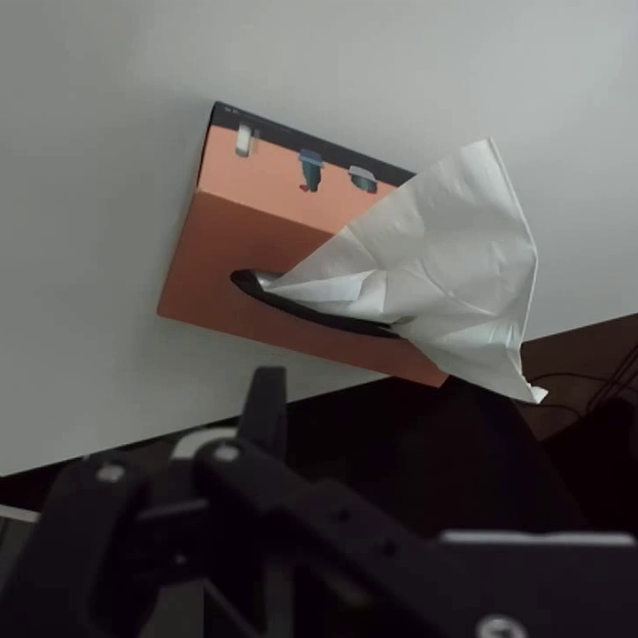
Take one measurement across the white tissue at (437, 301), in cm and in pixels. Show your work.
Real size ≈ 14.7 cm
Endpoints: (372, 206), (503, 395)
Size in pixels = √((503 − 372)² + (395 − 206)²) = 230 px
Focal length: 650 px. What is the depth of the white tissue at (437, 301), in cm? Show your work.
Distance from the camera = focal length × real size ÷ size in pixels = 650 × 14.7 ÷ 230 = 41.5 cm
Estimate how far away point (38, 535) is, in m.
0.09
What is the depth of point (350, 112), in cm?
49.6
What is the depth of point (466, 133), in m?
0.51
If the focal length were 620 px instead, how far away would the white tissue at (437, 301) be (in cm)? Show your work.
Distance from the camera = focal length × real size ÷ size in pixels = 620 × 14.7 ÷ 230 = 39.6 cm
